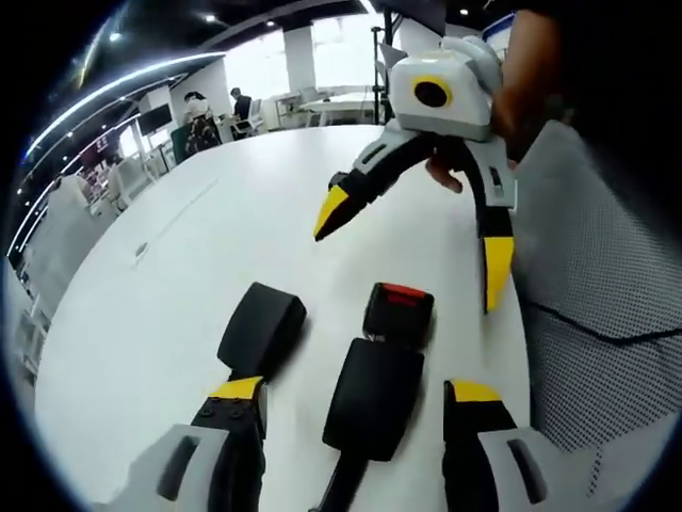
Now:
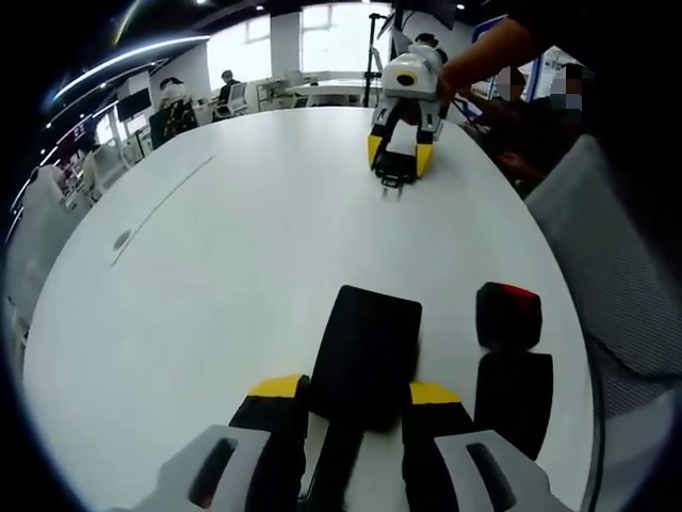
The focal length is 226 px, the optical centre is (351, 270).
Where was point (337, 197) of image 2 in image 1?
[291, 214]
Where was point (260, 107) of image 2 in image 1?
[280, 122]
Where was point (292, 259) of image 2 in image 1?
[245, 260]
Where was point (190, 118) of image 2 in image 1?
[211, 135]
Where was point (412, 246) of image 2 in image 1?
[333, 250]
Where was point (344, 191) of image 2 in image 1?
[299, 208]
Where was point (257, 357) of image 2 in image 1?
[208, 320]
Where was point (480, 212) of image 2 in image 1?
[419, 218]
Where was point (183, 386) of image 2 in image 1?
[165, 337]
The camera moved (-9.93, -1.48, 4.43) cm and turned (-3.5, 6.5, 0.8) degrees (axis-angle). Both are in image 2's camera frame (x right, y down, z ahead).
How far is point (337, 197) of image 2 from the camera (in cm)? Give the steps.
In image 1: (291, 214)
Lens distortion: small
Without the rotation = (291, 214) rotated by (3.5, -6.5, -0.8) degrees = (260, 198)
Shift in x = 260 - 337 = -77 px
Pixels from centre = 260 - 351 = -91 px
Depth = (focal length * move right - pixels from centre * move ahead) / shift = (226 * (-9.93) - (-91) * 4.43) / (-77) = (-2244.18 - (-403.13)) / (-77) = -1841.05 / (-77) = 23.9 cm
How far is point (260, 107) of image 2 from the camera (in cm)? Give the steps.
In image 1: (280, 122)
Lens distortion: too large to triangulate
Depth ≈ 317.7 cm
